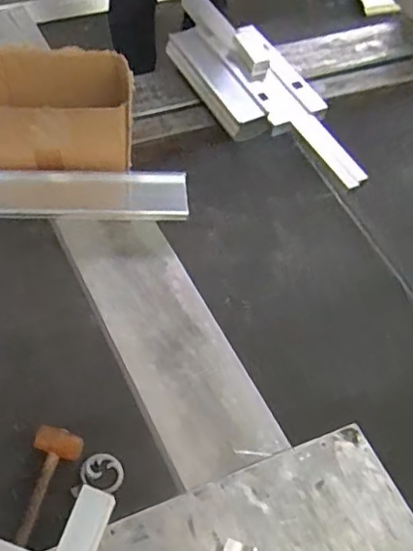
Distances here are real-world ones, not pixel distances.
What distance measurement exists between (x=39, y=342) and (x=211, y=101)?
79.8 centimetres

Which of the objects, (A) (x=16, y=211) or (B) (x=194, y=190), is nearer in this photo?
(A) (x=16, y=211)

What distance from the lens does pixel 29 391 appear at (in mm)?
1512

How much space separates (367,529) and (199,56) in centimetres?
98.0

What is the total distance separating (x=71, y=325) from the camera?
1.565 m

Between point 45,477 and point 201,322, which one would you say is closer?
point 201,322

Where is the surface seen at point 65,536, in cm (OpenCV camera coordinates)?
(-12.6, 23.3, 49.2)

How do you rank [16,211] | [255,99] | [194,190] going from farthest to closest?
[194,190] > [255,99] > [16,211]

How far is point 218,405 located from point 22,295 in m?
0.988

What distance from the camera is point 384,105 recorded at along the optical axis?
140.3 cm

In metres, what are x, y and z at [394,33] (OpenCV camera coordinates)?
(0.438, -0.568, 1.426)

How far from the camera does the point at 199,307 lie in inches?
34.03

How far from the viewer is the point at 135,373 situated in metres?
0.772

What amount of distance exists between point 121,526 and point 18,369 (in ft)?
3.159

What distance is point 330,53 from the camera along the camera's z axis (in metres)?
1.345

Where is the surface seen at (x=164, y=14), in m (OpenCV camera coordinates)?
(-0.165, -0.999, 2.245)

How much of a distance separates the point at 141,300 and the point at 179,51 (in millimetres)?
658

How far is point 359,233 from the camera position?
5.811 ft

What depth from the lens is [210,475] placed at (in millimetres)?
695

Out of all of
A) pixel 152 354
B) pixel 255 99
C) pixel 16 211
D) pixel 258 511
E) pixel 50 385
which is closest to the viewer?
pixel 258 511

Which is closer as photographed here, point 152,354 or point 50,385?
point 152,354

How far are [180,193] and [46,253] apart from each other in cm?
79.5

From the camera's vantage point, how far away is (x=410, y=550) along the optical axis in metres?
0.670
